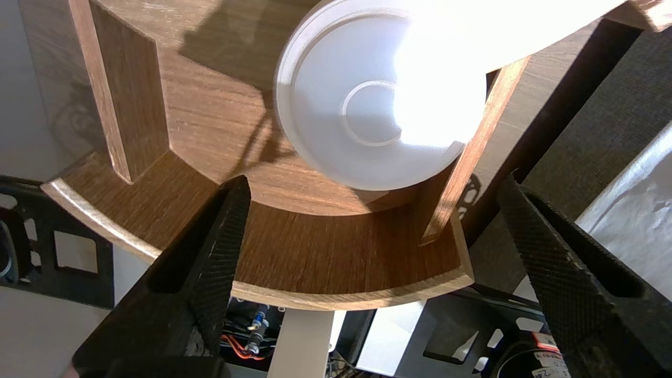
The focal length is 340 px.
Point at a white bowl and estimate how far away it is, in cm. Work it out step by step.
Position in the image: (381, 77)
Edges: (274, 95), (485, 95)
Size in pixels = 485 - 274 = 211 px
Actual size ≈ 7.8 cm
Distance = focal length × actual size / size in pixels = 340 × 7.8 / 211 = 12.6 cm
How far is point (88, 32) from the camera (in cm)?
21.9
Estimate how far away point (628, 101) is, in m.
0.515
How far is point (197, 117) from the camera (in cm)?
31.7
